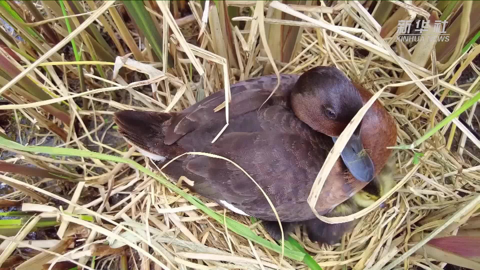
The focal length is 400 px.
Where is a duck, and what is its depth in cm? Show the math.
Position in the image: (269, 144)
Edges: (128, 142), (395, 141)
Span in the image = sqrt((395 - 128)**2 + (142 - 141)**2) = 267 px
Physical span ~ 27.0 cm
Depth = focal length * physical span / span in the image = 400 * 27.0 / 267 = 40.4 cm
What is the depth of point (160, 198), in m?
0.43
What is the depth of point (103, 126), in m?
0.49
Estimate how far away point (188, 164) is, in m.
0.40
